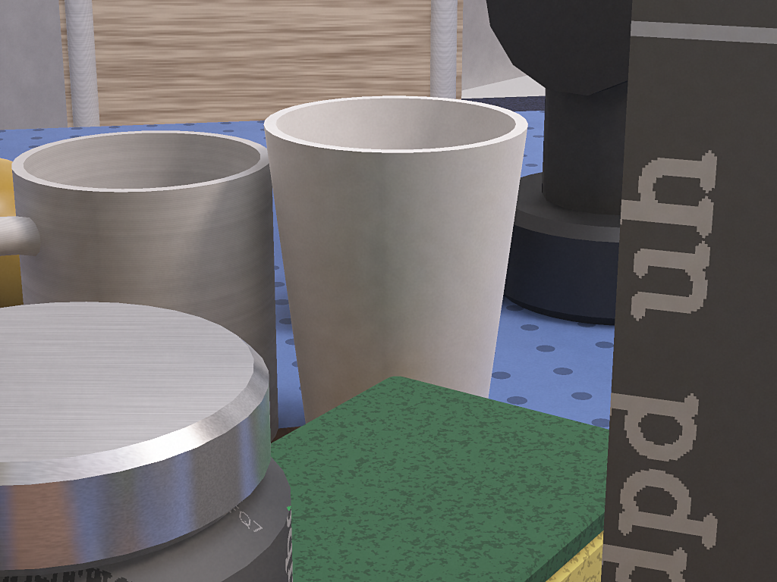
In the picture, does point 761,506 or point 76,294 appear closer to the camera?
point 761,506

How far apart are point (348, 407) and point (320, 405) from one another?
0.049 metres

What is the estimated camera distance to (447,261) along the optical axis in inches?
13.98

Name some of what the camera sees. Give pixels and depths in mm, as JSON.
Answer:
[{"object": "cup", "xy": [394, 239], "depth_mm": 350}]

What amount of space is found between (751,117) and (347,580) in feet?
0.392

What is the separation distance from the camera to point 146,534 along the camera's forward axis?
17.6 cm

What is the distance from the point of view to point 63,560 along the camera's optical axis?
0.566 ft

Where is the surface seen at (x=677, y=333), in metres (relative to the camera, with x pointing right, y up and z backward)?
(0.038, -0.006, -0.191)

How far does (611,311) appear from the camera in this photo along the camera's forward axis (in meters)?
0.495

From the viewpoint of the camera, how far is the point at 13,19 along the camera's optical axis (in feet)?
11.790

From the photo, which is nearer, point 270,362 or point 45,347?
point 45,347

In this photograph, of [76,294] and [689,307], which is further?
[76,294]

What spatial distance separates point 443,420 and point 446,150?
0.212ft

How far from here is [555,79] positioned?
1.598 ft

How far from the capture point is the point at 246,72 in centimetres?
154.5

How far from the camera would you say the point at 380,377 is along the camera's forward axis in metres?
0.366

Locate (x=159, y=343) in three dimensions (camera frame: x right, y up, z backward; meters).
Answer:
(-0.032, -0.007, -0.206)

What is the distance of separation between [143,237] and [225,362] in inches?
6.61
